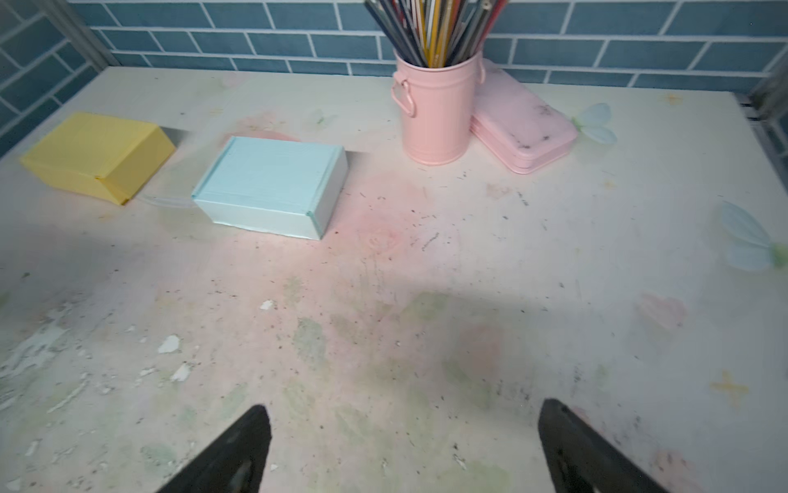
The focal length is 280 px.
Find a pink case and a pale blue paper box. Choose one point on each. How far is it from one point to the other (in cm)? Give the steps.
Pink case: at (526, 132), depth ≈ 34.3 cm
Pale blue paper box: at (269, 187), depth ≈ 32.1 cm
Offset in the image plane ≈ 31.5 cm
Depth offset = 34.3 - 32.1 = 2.2 cm
Straight-line distance = sqrt(offset in the image plane^2 + depth offset^2) = sqrt(31.5^2 + 2.2^2) = 31.6 cm
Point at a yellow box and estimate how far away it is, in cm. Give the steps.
Pixel: (99, 156)
Opposite edges: (87, 194), (108, 116)
Size in the image = sqrt((108 - 87)^2 + (194 - 116)^2) = 81 px
True size ≈ 11.5 cm
Distance = focal length * true size / size in the image = 280 * 11.5 / 81 = 39.8 cm
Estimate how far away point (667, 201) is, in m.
0.319
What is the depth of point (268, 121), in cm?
45.2
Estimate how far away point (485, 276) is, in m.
0.292
